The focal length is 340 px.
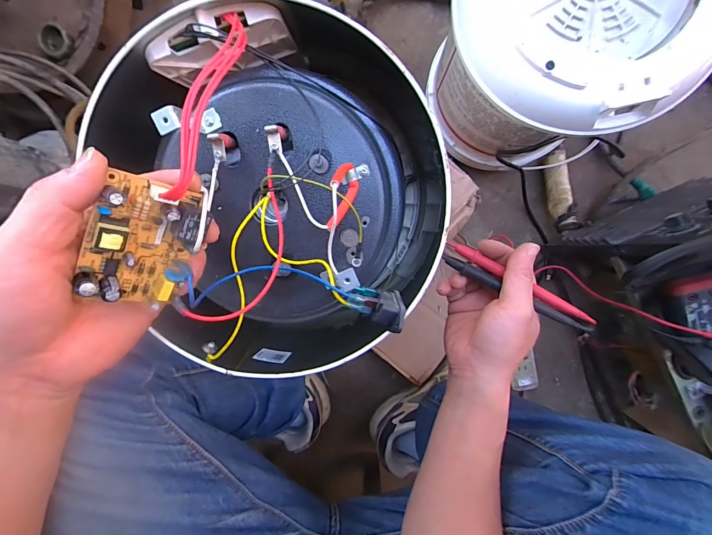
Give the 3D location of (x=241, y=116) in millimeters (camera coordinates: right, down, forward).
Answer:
(-88, -116, 257)

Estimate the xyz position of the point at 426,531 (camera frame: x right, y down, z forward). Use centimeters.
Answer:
(6.2, 23.3, 30.5)

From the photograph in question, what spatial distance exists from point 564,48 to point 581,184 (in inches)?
14.69

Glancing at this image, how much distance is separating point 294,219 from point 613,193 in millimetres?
627

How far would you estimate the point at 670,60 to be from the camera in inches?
12.51

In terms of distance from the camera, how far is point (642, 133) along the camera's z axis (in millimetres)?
609

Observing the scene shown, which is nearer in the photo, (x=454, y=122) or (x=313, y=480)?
(x=454, y=122)

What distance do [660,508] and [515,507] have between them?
0.361 feet

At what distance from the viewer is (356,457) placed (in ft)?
2.210

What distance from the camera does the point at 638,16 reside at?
12.91 inches

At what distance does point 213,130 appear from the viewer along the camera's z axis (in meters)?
0.258

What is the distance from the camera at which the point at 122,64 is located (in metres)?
0.234

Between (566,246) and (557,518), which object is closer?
(557,518)

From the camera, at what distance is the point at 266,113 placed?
25.5cm

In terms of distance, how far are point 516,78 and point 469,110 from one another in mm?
118

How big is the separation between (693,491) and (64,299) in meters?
0.416

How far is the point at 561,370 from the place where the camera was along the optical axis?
0.654 m

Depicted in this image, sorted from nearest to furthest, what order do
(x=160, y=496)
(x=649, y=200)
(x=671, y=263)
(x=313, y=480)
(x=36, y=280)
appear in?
(x=36, y=280), (x=160, y=496), (x=671, y=263), (x=649, y=200), (x=313, y=480)

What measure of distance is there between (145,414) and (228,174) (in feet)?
0.648

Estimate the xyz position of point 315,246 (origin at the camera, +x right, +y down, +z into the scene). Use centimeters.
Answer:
(-3.3, -1.8, 27.7)

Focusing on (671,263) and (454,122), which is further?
(454,122)

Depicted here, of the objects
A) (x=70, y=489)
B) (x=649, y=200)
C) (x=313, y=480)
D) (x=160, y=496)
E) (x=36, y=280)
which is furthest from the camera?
(x=313, y=480)

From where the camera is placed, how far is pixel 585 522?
265 millimetres
